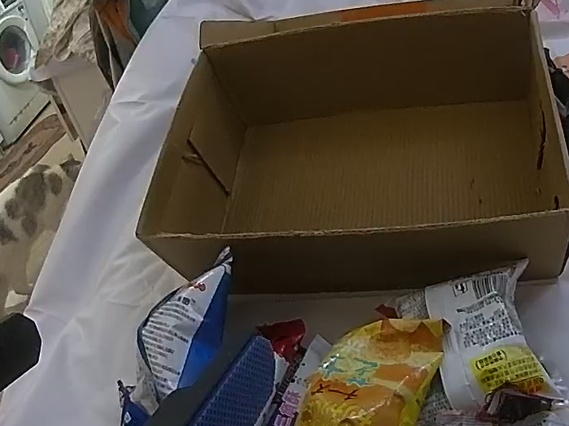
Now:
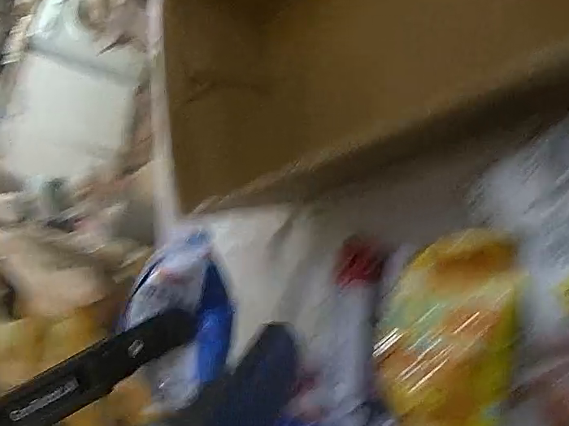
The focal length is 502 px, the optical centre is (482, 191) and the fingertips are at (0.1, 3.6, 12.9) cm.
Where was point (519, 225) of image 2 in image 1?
[449, 317]
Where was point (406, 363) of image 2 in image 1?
[337, 394]
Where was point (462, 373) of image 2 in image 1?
[392, 403]
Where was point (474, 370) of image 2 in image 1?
[400, 404]
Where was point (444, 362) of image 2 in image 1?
[374, 395]
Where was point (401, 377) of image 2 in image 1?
[333, 402]
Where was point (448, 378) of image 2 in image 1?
[378, 405]
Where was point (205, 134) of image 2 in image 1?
[179, 191]
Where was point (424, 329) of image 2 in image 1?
[357, 375]
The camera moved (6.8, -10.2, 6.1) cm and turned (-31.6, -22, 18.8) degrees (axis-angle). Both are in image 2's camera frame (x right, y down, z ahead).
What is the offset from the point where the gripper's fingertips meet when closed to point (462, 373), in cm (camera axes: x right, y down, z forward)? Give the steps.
In image 1: (392, 403)
Lens distortion: noticeable, but triangulation still works here
Without the rotation = (392, 403) rotated by (31.6, 22, -18.8) degrees = (613, 102)
Disparity in y = 102 - 373 = -271 px
Pixels from centre = 102 - 191 = -89 px
Depth = (focal length * move down - pixels from centre * move ahead) / disparity = (502 * (-10.2) - (-89) * 6.1) / (-271) = (-5120.4 - (-542.9)) / (-271) = -4577.5 / (-271) = 16.9 cm
Right of the camera ≈ -0.7 cm
Down from the camera ≈ 6.4 cm
From the fingertips = (right, down, depth) - fingertips = (-0.7, 6.4, 16.9) - (0.1, 3.6, 12.9) = (-0.8, 2.8, 4.0) cm
Would closing now pinch that exact spot? no
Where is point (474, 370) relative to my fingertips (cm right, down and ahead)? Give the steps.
In image 1: (400, 404)
Lens distortion: noticeable, but triangulation still works here
Without the rotation = (400, 404) rotated by (31.6, 22, -18.8) degrees = (621, 100)
Disparity in y = 100 - 370 = -270 px
Pixels from centre = 100 - 191 = -91 px
Depth = (focal length * move down - pixels from centre * move ahead) / disparity = (502 * (-10.2) - (-91) * 6.1) / (-270) = (-5120.4 - (-555.1)) / (-270) = -4565.3 / (-270) = 16.9 cm
Right of the camera ≈ -0.3 cm
Down from the camera ≈ 6.3 cm
From the fingertips = (right, down, depth) - fingertips = (-0.3, 6.3, 16.9) - (0.1, 3.6, 12.9) = (-0.4, 2.7, 4.0) cm
Would closing now pinch that exact spot? no
